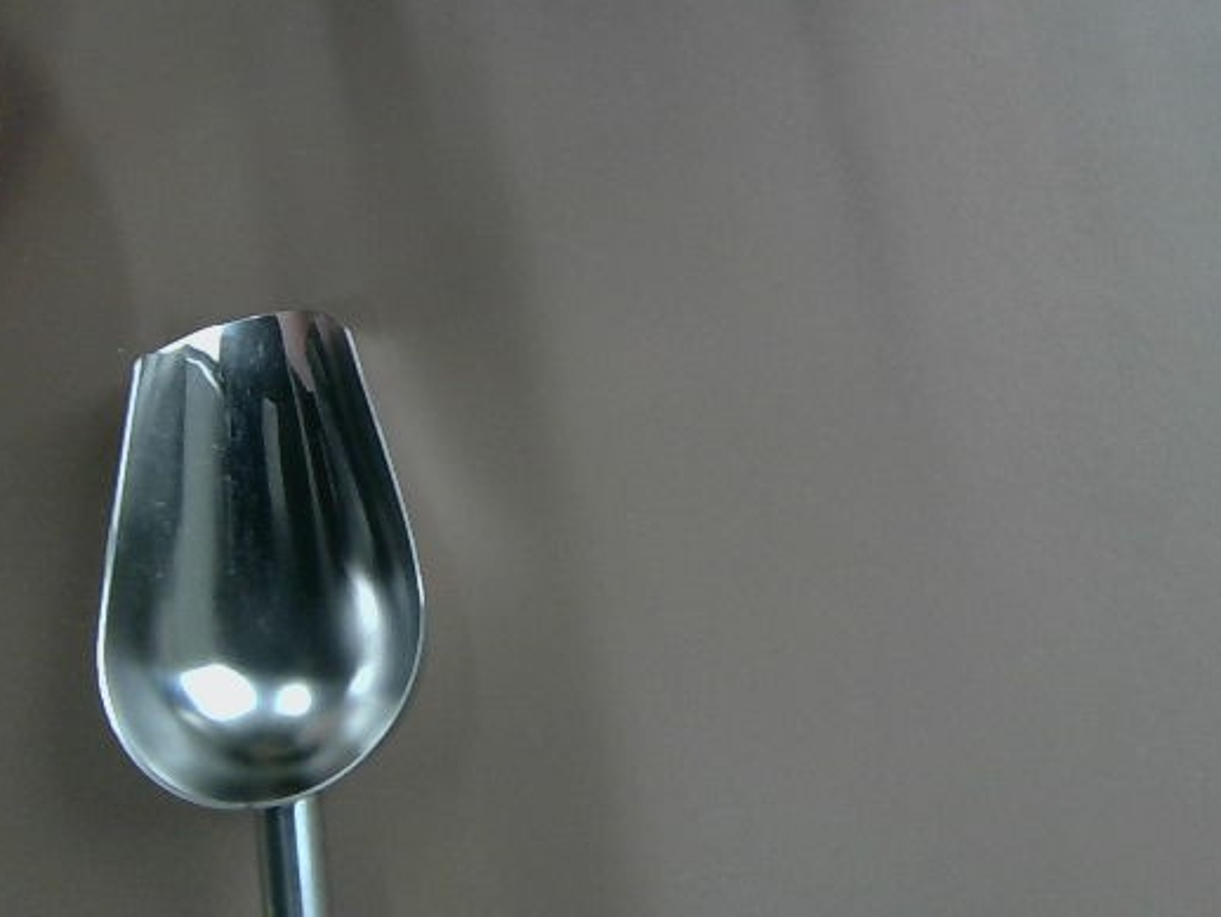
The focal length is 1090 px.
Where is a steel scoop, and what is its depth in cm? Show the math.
Pixel: (265, 592)
Edge pixels: (241, 808), (295, 311)
Span in pixels = sqrt((295 - 241)^2 + (808 - 311)^2) = 500 px
Actual span: about 14.6 cm
Depth = focal length * actual span / span in pixels = 1090 * 14.6 / 500 = 31.8 cm
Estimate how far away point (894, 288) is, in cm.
34.6
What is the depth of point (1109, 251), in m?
0.343
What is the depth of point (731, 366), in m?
0.348
